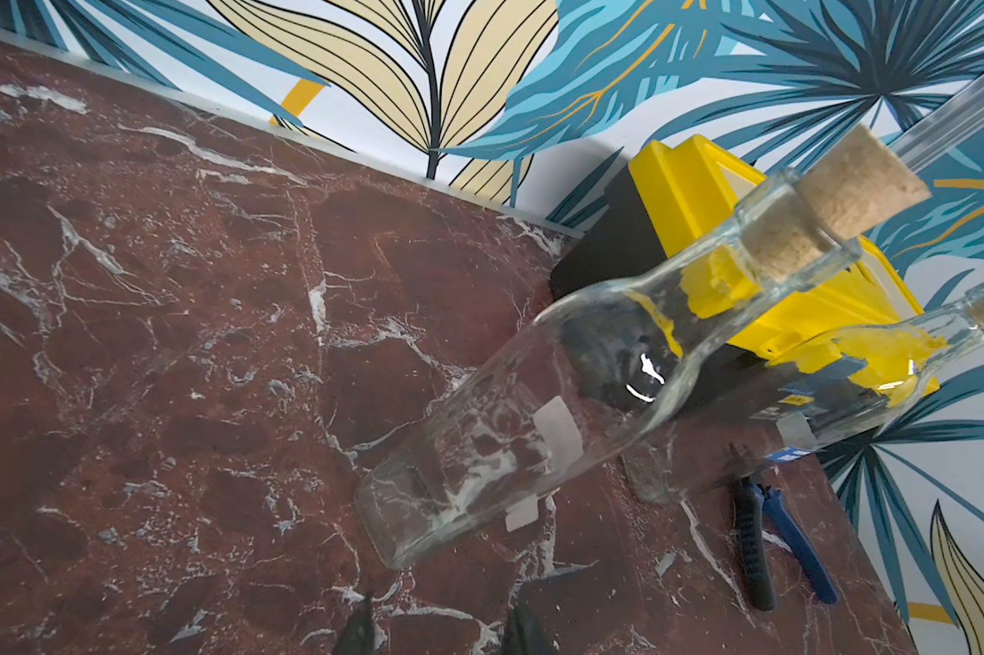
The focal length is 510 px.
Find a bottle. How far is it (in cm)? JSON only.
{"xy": [589, 377], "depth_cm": 17.1}
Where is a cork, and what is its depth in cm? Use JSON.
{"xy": [859, 184], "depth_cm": 12.1}
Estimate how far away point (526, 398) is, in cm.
18.8
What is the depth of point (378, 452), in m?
0.331
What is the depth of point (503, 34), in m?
0.440
